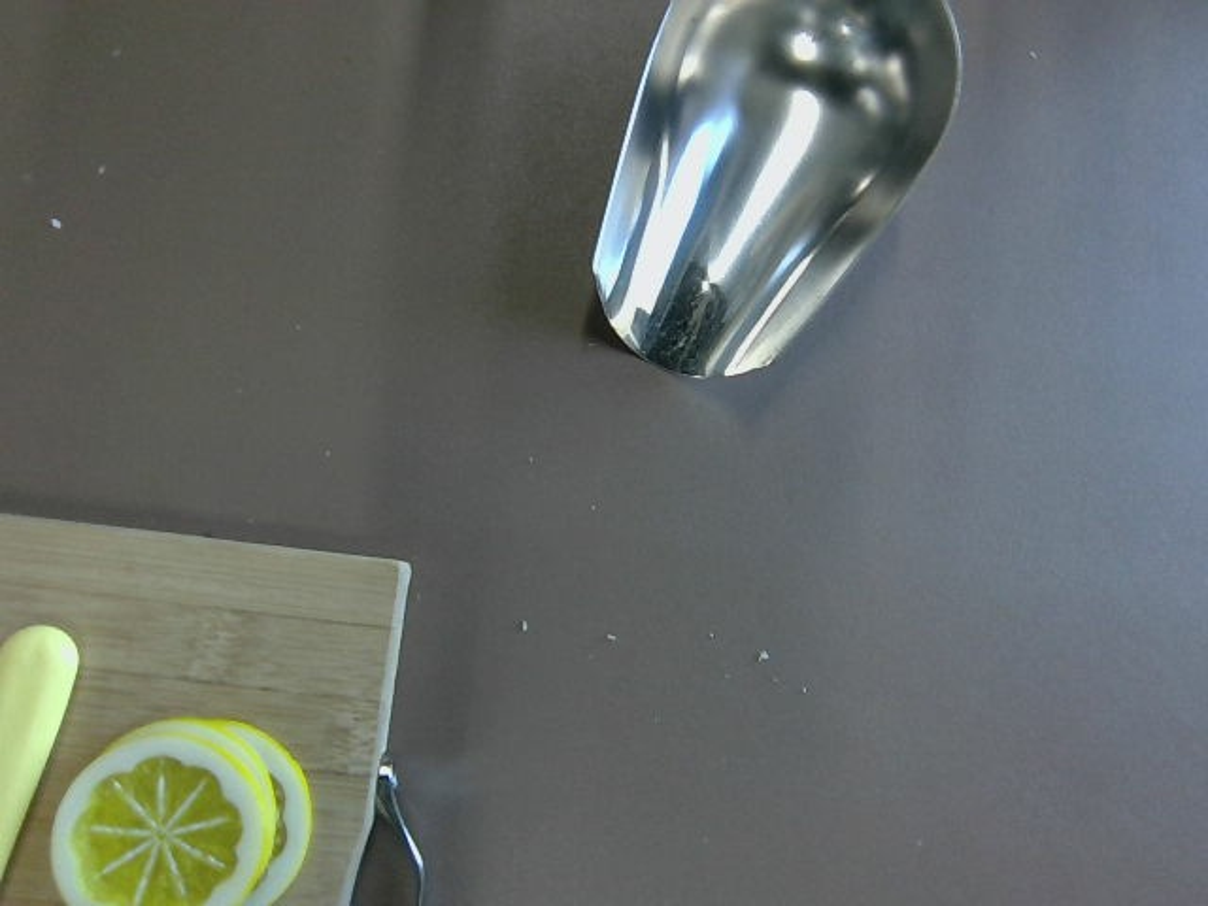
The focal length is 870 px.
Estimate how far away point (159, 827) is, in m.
0.247
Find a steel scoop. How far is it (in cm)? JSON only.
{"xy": [772, 178], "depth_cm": 29.4}
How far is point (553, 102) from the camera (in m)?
0.312
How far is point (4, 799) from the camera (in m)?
0.247
